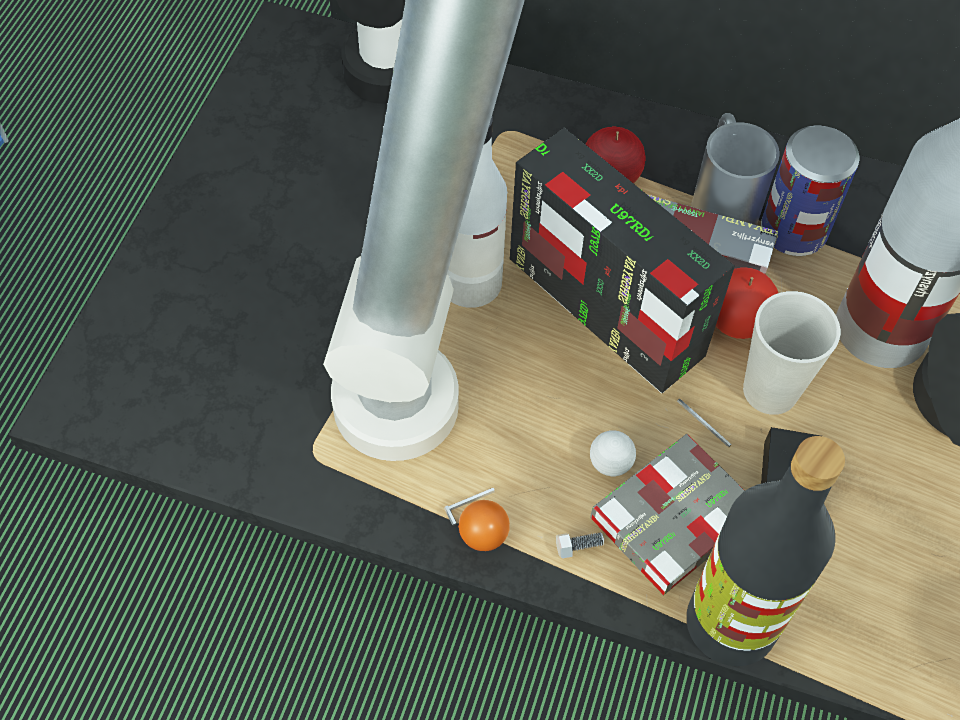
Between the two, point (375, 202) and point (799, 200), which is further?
point (799, 200)

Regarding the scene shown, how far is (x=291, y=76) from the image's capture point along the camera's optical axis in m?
1.372

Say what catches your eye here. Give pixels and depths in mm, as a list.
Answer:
- mug [737,158]: 1266 mm
- ball [612,453]: 1107 mm

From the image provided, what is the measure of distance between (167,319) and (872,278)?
0.638 meters

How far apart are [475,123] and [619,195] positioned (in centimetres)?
34.3

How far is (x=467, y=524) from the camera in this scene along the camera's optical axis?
107.2 cm

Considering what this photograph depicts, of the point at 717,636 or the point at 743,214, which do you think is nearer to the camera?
the point at 717,636

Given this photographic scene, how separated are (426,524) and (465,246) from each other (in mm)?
244

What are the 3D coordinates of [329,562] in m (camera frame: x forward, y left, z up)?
(1.799, 0.208, -0.280)

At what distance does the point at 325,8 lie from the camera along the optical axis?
7.690ft

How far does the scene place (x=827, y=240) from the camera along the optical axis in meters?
1.274

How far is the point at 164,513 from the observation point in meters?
1.832

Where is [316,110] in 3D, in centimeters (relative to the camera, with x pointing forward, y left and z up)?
(134.8, 17.0, 25.9)

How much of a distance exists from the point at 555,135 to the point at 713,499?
1.131 ft

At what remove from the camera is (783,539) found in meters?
0.871

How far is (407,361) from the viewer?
1.002 meters

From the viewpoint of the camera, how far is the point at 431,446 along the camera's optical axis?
113.7 cm

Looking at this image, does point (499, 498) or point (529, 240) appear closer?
point (499, 498)
